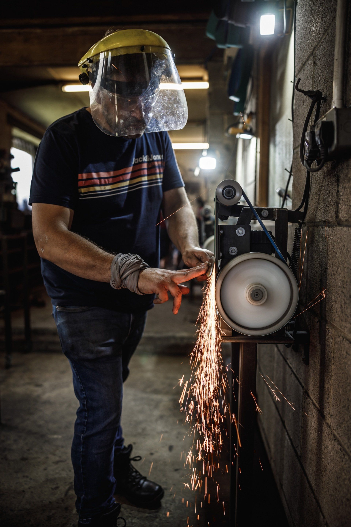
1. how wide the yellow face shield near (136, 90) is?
Approx. 0.32 m
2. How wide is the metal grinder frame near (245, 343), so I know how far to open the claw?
Approx. 0.26 m
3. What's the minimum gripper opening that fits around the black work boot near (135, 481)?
Approx. 0.13 m
